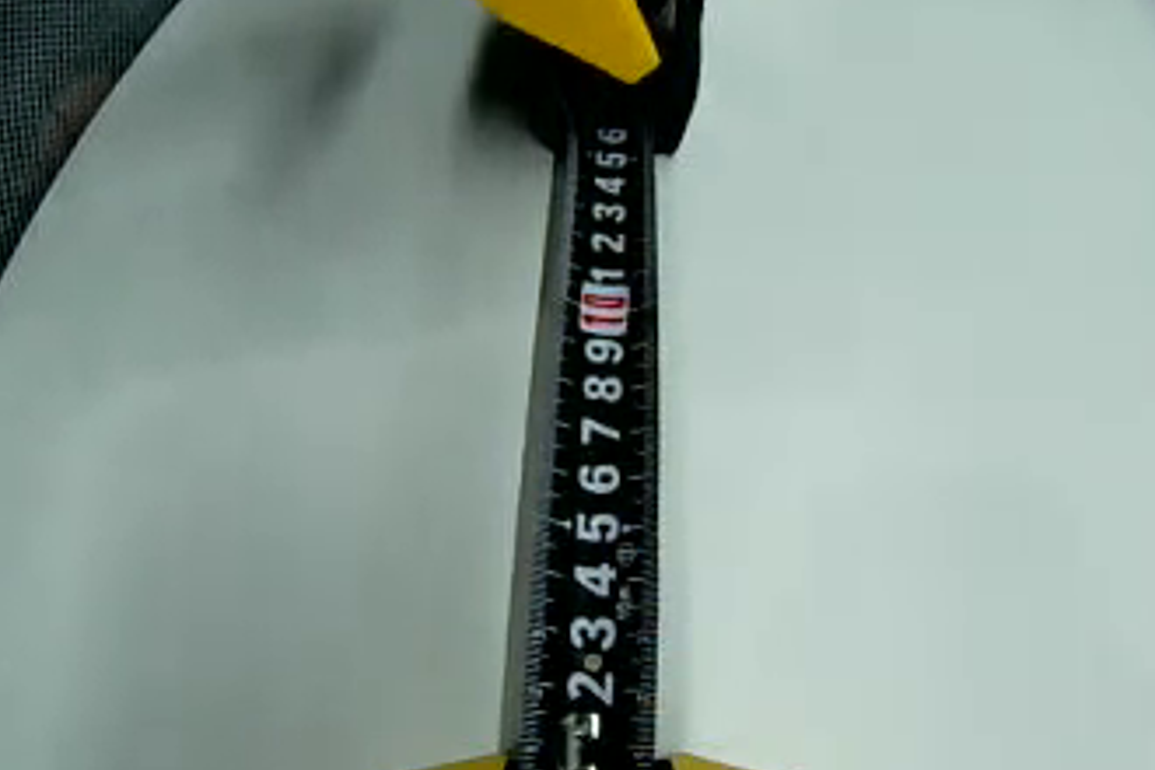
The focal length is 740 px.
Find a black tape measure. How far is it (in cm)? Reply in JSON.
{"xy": [593, 589], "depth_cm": 12.3}
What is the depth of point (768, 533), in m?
0.15
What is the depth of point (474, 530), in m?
0.15
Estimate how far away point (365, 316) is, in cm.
17.8
